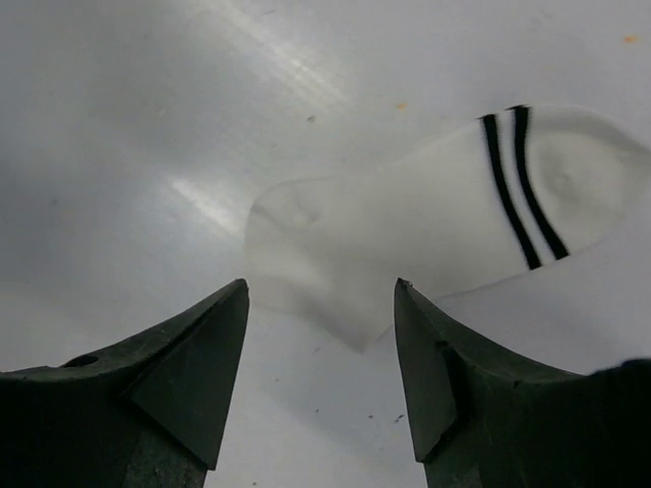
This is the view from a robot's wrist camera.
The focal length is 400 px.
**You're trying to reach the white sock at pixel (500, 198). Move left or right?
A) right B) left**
A

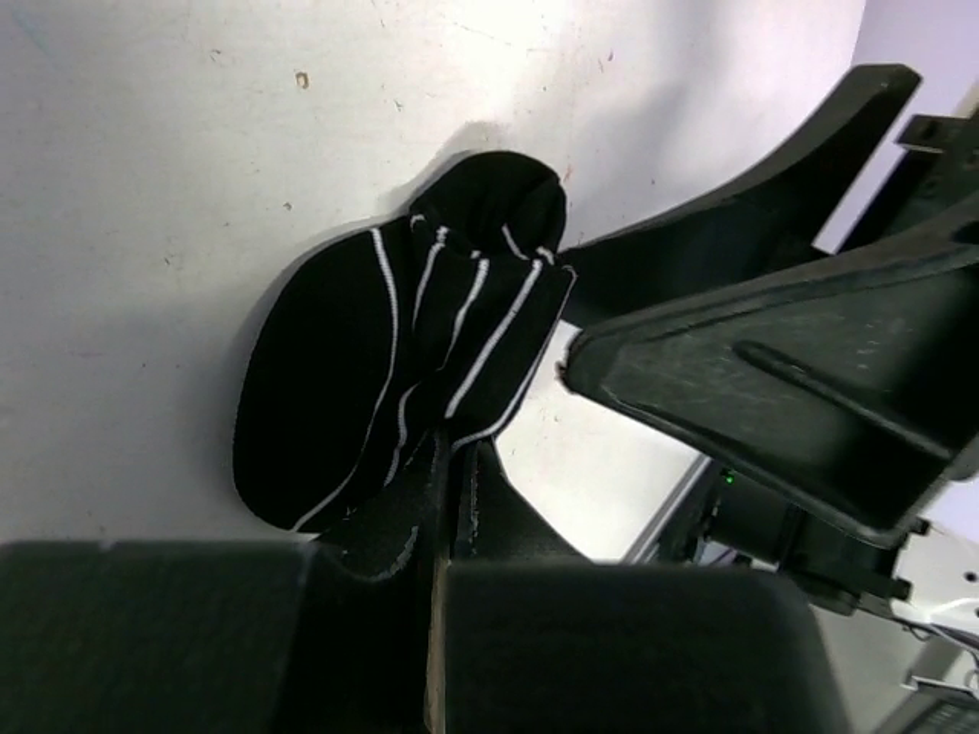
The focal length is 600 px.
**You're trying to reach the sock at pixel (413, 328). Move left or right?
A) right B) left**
B

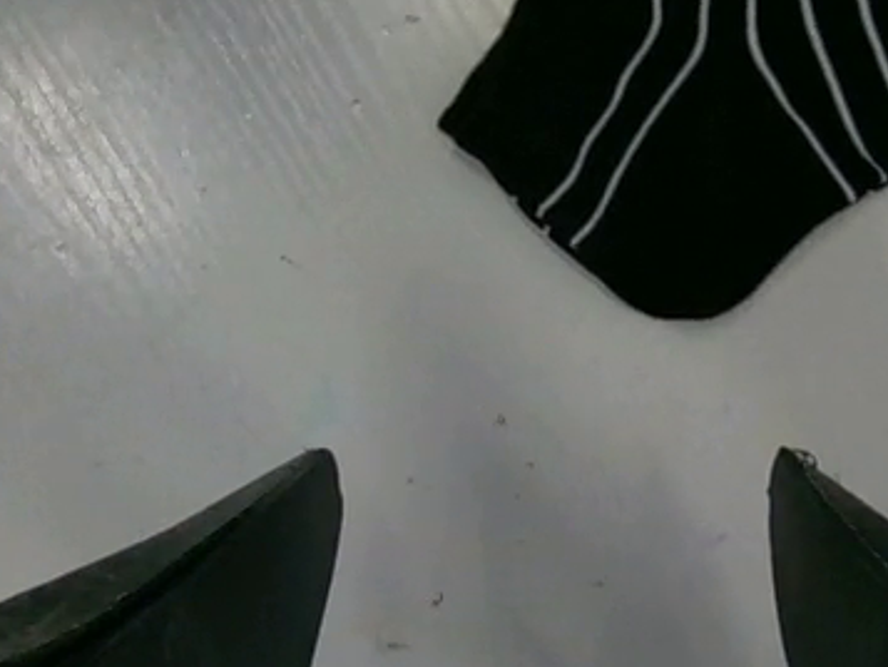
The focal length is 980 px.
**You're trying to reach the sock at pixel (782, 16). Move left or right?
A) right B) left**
A

